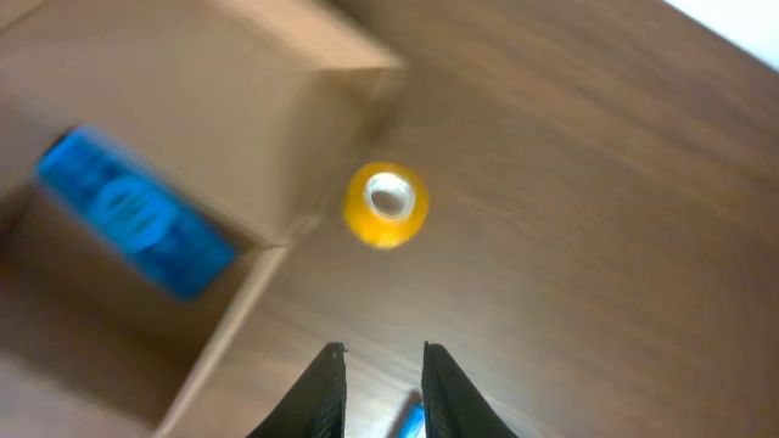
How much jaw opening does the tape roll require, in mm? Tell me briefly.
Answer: The tape roll: about 70 millimeters.
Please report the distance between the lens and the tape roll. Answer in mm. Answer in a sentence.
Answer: It's 338 millimeters away.
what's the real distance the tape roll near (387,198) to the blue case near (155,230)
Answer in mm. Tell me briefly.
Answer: roughly 182 millimeters
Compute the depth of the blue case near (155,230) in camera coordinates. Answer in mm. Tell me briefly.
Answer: About 294 millimeters from the camera.
